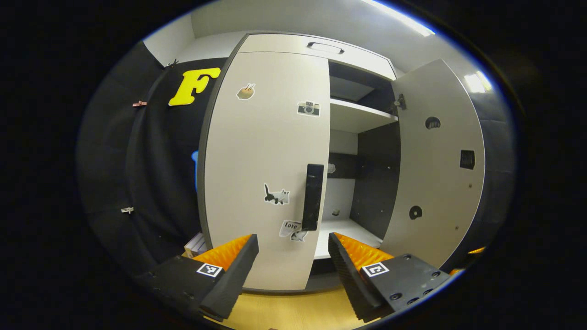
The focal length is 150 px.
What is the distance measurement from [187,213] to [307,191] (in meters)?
0.761

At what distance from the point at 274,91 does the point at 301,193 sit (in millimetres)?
264

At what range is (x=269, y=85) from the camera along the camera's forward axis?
0.287 meters

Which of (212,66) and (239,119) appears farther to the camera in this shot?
(212,66)

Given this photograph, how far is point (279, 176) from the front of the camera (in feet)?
0.961

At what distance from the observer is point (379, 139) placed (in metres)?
0.467

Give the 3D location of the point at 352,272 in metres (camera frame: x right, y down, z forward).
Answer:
(0.039, 0.078, 0.066)

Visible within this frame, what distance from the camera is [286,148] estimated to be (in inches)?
11.56

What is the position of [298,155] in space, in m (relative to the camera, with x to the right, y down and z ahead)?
(0.011, -0.028, 0.297)

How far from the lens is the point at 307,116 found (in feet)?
0.979

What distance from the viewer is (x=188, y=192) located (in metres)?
0.632

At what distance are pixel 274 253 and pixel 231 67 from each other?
0.556 meters

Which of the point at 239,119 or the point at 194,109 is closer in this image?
the point at 239,119

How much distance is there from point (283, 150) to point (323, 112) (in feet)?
0.439

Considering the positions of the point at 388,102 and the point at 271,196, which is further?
the point at 388,102

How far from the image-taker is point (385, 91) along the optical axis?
0.395 metres

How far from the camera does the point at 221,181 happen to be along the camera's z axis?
27.9cm
